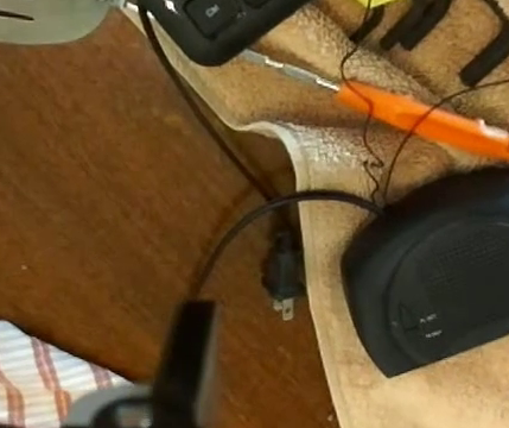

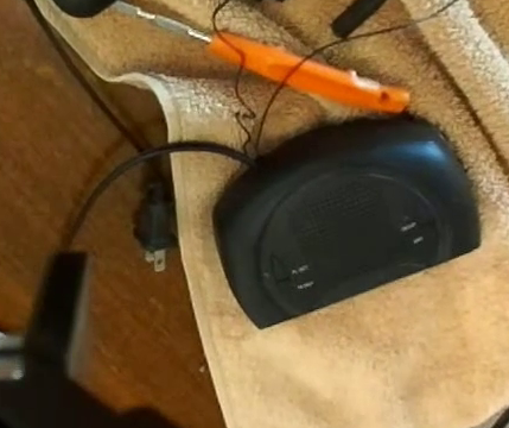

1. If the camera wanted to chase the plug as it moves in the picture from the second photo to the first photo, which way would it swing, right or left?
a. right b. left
a
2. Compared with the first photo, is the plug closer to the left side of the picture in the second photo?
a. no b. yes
b
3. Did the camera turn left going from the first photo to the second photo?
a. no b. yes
a
